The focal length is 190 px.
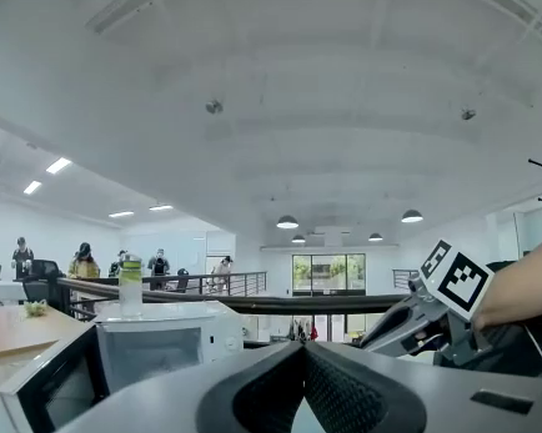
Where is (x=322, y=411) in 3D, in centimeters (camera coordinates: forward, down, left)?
(6.4, 10.1, -2.4)

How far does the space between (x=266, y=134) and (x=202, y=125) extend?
1117mm

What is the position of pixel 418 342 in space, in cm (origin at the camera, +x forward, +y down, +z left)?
(15.3, 14.9, -17.8)

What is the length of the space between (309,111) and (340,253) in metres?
5.546

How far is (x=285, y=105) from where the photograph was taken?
283.9 cm

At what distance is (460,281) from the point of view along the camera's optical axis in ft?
0.440

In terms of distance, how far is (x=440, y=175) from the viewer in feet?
12.009

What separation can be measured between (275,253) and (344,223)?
2.913 meters

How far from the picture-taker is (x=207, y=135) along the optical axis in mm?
3424

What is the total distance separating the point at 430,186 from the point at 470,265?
18.947ft

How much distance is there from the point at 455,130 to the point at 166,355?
4.762 m

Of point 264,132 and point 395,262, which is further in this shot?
point 395,262

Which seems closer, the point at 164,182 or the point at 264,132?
the point at 164,182

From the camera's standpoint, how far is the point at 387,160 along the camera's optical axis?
145.85 inches

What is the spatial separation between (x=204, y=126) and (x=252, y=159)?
1.218 meters

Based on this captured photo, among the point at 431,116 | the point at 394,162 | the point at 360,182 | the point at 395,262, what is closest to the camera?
the point at 431,116

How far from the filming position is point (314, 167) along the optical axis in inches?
167.72

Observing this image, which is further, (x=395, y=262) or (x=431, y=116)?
(x=395, y=262)

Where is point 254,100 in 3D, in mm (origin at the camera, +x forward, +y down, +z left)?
(2730, -1753, 286)

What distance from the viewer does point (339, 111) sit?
2.842 meters

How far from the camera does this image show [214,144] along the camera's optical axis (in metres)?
3.642

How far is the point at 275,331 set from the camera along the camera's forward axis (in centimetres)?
703.5

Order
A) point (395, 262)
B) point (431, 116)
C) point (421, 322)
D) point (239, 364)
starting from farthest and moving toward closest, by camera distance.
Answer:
1. point (395, 262)
2. point (431, 116)
3. point (421, 322)
4. point (239, 364)
